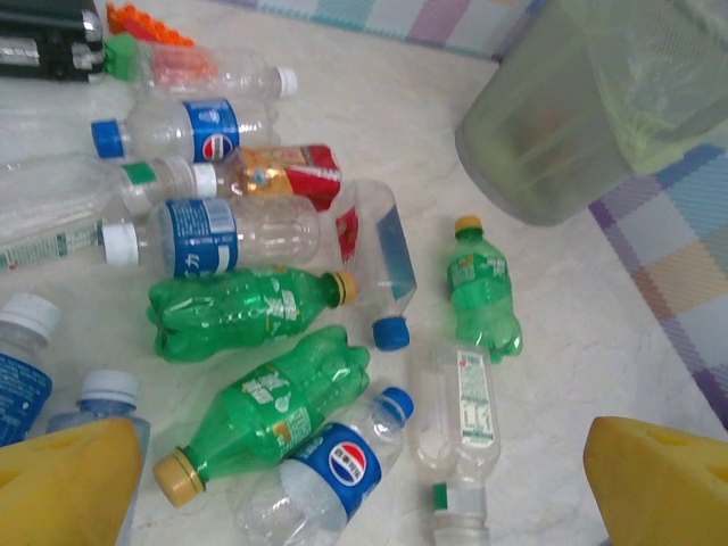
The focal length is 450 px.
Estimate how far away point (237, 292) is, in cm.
31.5
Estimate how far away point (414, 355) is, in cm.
42.6
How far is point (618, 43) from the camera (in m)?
0.411
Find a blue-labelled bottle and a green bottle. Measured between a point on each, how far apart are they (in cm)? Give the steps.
Blue-labelled bottle: at (109, 391), depth ~ 26.4 cm
Green bottle: at (258, 418), depth ~ 27.8 cm
Offset in the image plane ~ 8.8 cm
Depth offset = 27.8 - 26.4 = 1.4 cm
Distance = sqrt(offset in the image plane**2 + depth offset**2) = sqrt(8.8**2 + 1.4**2) = 8.9 cm
